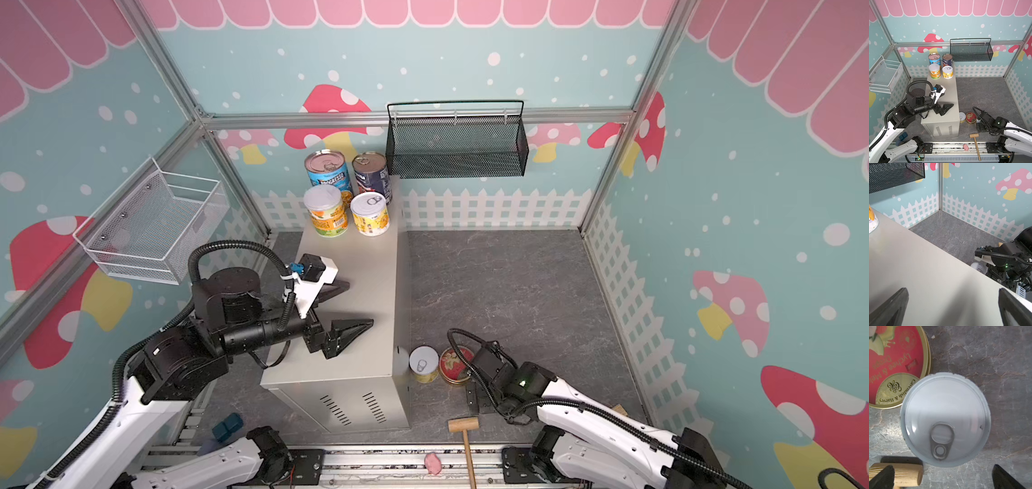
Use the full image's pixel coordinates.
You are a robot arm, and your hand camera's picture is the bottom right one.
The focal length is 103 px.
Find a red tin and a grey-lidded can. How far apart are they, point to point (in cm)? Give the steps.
Red tin: pixel (881, 362), depth ≈ 10.3 cm
Grey-lidded can: pixel (945, 419), depth ≈ 8.7 cm
Offset across the image ≈ 8.2 cm
Depth offset = 10.3 − 8.7 = 1.6 cm
Distance = √(offset across the image² + depth offset²) = √(8.2² + 1.6²) = 8.4 cm
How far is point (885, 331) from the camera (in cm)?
9.8
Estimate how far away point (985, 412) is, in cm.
8.5
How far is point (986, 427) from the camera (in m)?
0.09
